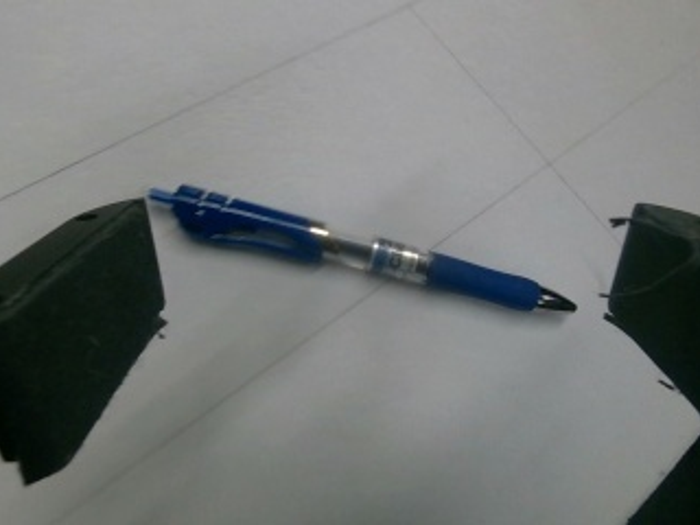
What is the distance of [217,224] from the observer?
5.94 inches

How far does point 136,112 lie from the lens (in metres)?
0.167

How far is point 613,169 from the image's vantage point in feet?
0.636

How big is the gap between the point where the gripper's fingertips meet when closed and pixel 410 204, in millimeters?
69

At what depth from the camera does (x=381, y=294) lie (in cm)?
16.0

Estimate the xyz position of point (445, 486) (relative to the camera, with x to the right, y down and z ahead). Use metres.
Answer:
(0.029, 0.068, 0.143)

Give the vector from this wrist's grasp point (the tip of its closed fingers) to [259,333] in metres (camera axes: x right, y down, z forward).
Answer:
(-0.034, 0.027, 0.041)

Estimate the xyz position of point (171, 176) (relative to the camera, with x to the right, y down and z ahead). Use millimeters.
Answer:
(-61, -29, 162)

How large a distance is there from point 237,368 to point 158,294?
0.192 ft

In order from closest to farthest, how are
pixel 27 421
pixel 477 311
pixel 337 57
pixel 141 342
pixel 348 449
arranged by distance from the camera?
pixel 27 421, pixel 141 342, pixel 348 449, pixel 477 311, pixel 337 57

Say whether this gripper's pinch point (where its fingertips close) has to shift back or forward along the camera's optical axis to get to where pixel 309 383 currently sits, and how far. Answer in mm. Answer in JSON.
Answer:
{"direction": "forward", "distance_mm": 39}

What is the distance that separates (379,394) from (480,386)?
0.034m

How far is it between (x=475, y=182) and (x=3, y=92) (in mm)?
169

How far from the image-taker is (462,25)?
206 millimetres

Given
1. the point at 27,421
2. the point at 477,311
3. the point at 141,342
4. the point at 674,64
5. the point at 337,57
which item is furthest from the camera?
the point at 674,64

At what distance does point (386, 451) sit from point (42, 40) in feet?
0.608

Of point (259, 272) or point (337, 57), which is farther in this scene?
point (337, 57)

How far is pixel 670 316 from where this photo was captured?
0.076 m

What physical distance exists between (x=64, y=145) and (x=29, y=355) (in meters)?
0.123

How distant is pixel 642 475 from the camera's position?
154 mm

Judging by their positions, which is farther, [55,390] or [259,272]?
[259,272]

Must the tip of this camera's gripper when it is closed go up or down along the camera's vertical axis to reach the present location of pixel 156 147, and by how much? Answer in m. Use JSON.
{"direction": "up", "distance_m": 0.035}

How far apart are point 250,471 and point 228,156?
0.339ft

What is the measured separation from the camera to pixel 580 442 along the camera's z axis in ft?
0.506

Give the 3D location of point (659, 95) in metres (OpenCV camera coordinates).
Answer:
(0.140, -0.076, 0.212)

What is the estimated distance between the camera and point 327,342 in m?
0.152

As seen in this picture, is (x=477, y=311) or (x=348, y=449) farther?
(x=477, y=311)
